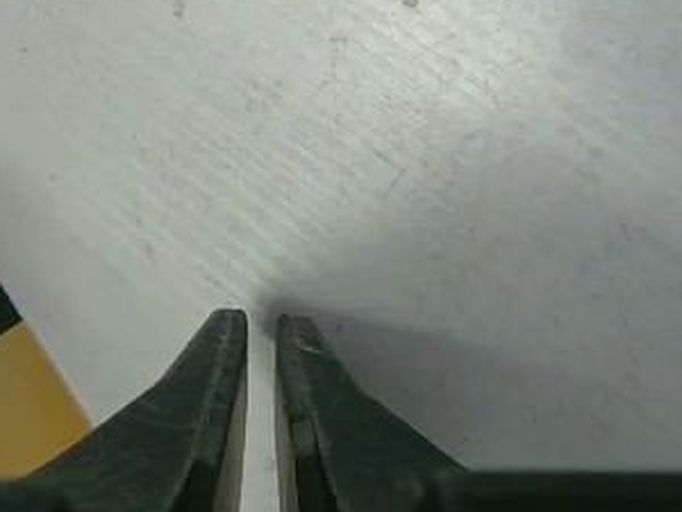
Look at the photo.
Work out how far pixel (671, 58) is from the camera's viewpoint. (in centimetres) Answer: 11.3 centimetres
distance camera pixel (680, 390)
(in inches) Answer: 5.0 inches
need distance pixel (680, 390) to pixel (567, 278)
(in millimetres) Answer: 22 millimetres
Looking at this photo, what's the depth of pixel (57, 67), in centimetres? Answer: 15.6 centimetres
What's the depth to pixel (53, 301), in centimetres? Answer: 17.8 centimetres
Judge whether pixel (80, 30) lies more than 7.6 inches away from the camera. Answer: no
